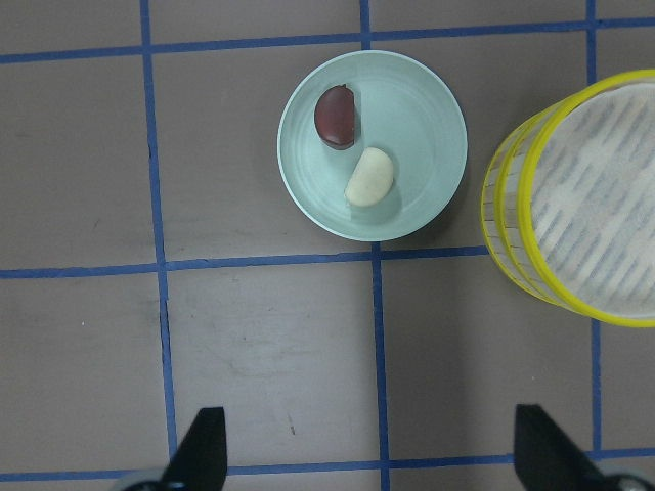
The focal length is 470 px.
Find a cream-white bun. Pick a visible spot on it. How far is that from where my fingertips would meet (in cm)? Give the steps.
Where the fingertips would meet: at (366, 417), depth ≈ 16.0 cm
Cream-white bun: at (370, 177), depth ≈ 48.2 cm
Ahead = object depth - fingertip depth = 48.2 - 16.0 = 32.2 cm
Right of the fingertips ≈ 2.8 cm
Down from the fingertips ≈ -12.7 cm
Straight-line distance = √(ahead² + right² + down²) = √(32.2² + 2.8² + (-12.7)²) = 34.7 cm
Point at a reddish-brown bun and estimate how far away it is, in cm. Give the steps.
Location: (336, 116)
Edge pixels: (335, 87), (335, 148)
Size in the image = 148 - 87 = 61 px
True size ≈ 6.2 cm
Distance = focal length × true size / size in the image = 470 × 6.2 / 61 = 47.8 cm
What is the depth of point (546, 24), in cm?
51.0
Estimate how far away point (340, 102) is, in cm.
47.9
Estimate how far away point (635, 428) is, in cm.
53.0
